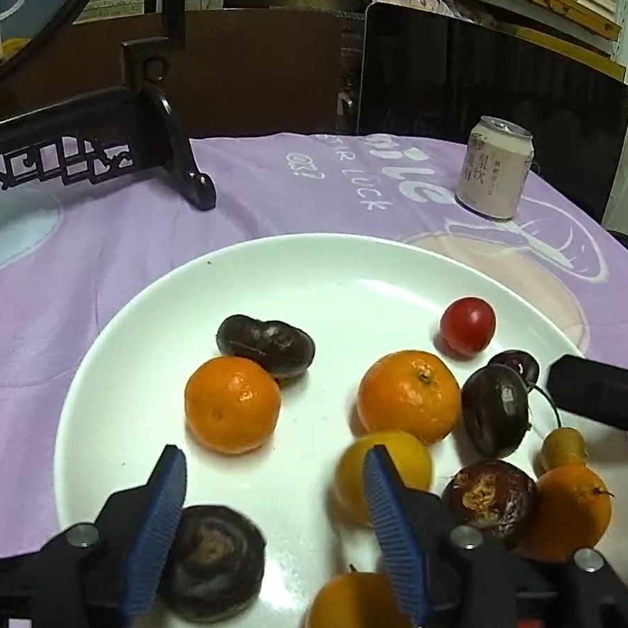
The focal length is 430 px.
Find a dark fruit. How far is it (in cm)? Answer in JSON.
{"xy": [216, 565], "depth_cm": 12.1}
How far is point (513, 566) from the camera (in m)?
0.070
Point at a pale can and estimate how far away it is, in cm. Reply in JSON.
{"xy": [501, 149], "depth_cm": 31.8}
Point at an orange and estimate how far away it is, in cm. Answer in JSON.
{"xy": [231, 400], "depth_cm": 15.8}
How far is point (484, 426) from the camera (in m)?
0.154
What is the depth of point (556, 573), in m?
0.065
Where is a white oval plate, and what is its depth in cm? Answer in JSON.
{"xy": [368, 298], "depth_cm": 24.4}
